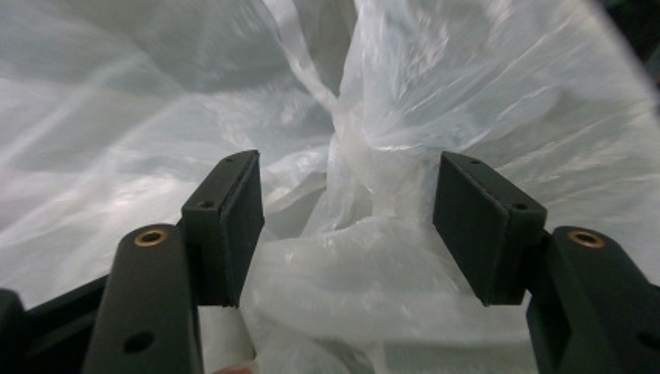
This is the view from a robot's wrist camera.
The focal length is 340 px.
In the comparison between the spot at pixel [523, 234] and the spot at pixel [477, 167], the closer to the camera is the spot at pixel [523, 234].
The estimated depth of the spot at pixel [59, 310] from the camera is 6.8 centimeters.
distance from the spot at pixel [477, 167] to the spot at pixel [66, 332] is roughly 10.8 centimeters
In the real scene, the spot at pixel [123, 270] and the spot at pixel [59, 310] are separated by 1.8 centimeters, point to point.
